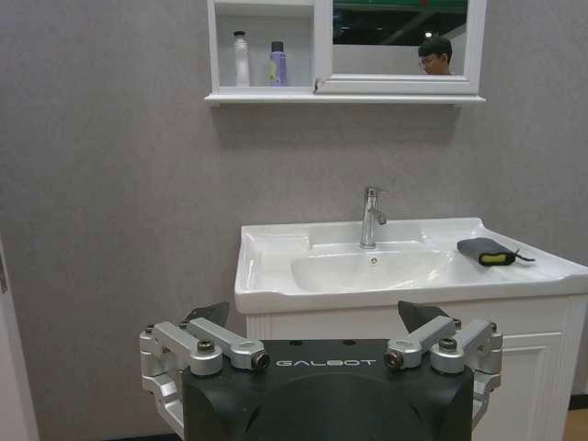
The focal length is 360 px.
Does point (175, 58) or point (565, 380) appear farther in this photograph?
point (175, 58)

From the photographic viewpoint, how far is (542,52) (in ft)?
3.73

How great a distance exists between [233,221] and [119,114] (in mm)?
453

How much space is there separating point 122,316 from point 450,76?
4.077ft

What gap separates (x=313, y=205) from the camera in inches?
45.67

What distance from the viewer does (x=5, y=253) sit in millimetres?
1043

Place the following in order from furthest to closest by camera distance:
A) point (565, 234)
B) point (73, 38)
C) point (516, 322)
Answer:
point (565, 234) > point (73, 38) > point (516, 322)

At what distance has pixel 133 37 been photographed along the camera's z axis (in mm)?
1001

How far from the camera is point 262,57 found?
105.0cm

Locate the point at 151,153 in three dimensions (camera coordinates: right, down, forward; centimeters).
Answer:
(-43.0, -21.4, 107.4)

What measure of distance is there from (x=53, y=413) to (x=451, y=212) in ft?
4.99

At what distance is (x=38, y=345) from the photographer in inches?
45.96

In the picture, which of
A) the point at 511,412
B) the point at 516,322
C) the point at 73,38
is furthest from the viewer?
the point at 73,38

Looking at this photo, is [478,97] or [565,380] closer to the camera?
[565,380]

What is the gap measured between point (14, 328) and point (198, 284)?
0.59 m

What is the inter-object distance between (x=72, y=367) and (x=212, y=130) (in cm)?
91.7

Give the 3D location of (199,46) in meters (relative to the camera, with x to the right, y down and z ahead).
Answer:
(-0.273, -0.512, 1.026)

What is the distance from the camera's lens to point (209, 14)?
92.0cm

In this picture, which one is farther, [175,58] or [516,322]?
[175,58]

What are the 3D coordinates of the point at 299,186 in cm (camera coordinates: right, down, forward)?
(1.1, -12.5, 114.1)

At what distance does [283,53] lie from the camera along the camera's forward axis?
991 mm

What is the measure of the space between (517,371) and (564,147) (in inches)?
32.16

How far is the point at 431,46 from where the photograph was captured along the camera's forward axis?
1.02 meters
